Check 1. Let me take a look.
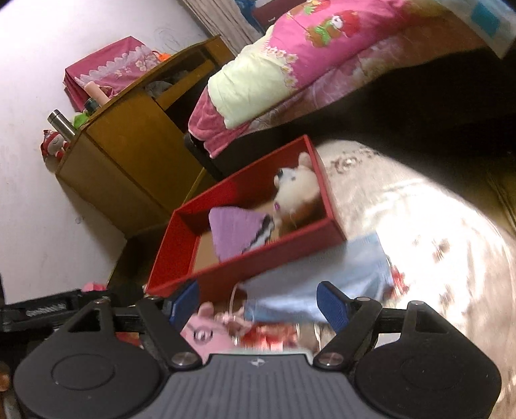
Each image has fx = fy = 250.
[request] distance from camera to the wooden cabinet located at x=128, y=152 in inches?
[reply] 31.8
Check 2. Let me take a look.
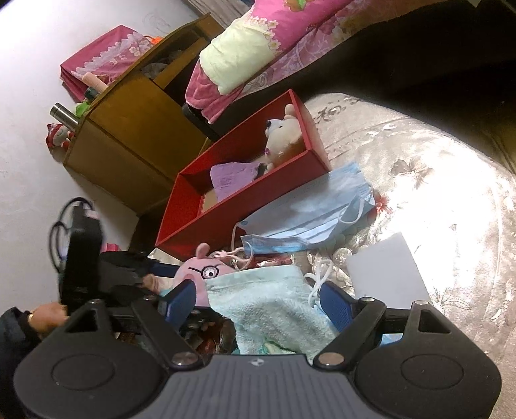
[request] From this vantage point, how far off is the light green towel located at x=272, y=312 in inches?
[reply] 7.1
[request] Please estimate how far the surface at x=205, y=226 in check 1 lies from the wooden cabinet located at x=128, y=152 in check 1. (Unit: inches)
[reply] 21.8
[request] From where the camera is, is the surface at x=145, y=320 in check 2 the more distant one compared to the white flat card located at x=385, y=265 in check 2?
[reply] no
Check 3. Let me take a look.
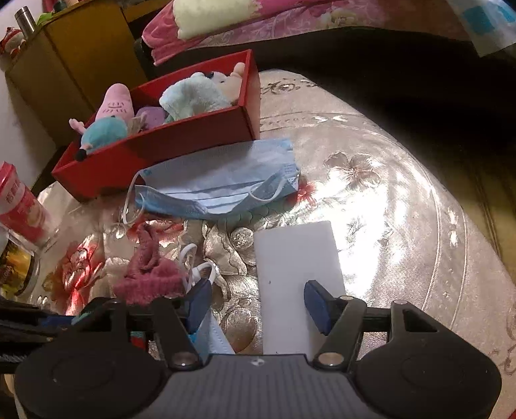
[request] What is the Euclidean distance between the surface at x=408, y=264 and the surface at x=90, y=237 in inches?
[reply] 13.3
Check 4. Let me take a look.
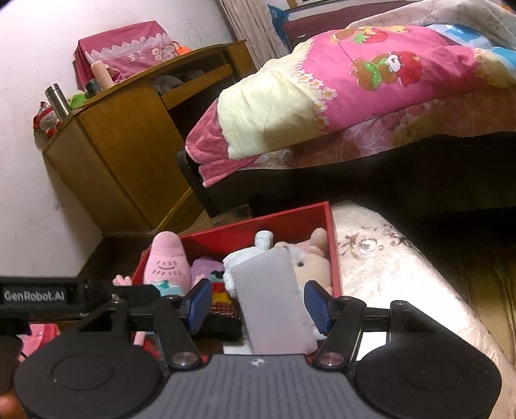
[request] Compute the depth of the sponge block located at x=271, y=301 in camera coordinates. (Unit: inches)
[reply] 8.1
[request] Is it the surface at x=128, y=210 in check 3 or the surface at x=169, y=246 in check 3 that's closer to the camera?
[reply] surface at x=169, y=246 in check 3
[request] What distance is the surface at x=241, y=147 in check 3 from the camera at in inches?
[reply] 9.2
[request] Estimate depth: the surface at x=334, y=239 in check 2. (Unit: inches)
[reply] 9.7
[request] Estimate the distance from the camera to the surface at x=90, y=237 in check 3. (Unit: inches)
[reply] 10.1
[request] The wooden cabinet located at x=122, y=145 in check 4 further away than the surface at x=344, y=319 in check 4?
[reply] yes
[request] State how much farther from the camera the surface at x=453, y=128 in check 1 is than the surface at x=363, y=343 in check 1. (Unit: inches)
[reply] 13.3
